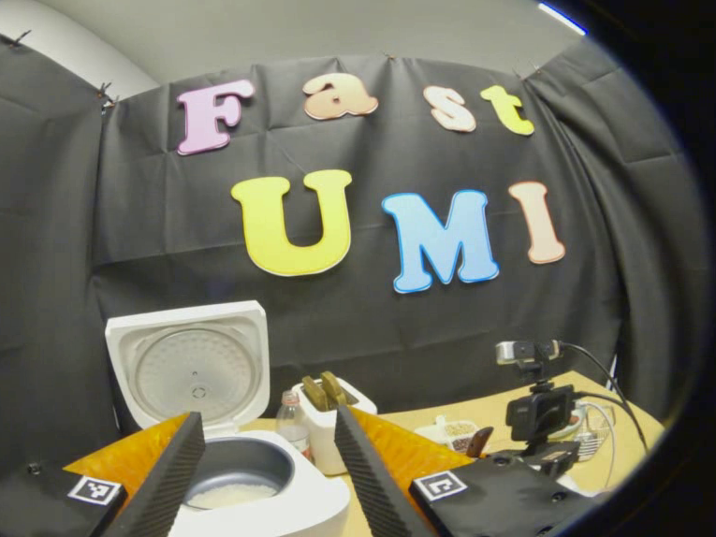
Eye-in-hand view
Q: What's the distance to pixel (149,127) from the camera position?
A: about 806 mm
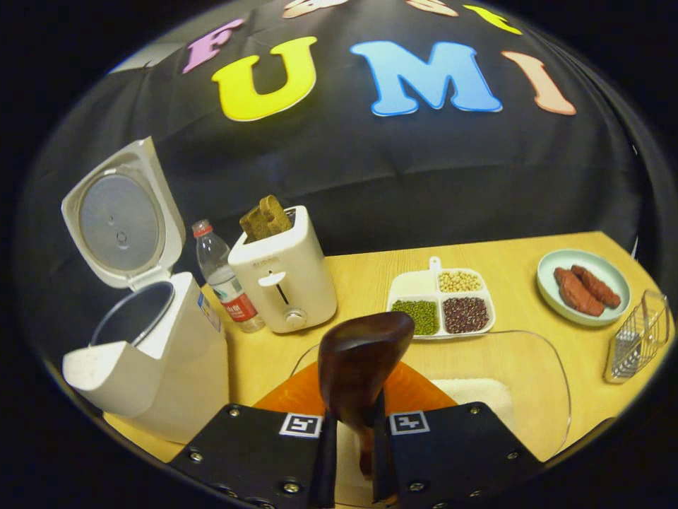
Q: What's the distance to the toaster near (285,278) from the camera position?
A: about 293 mm
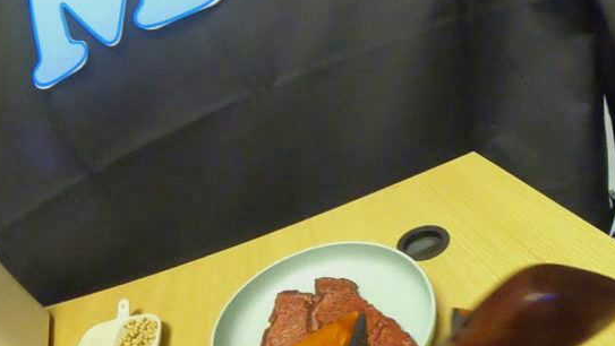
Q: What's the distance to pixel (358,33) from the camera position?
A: about 500 mm
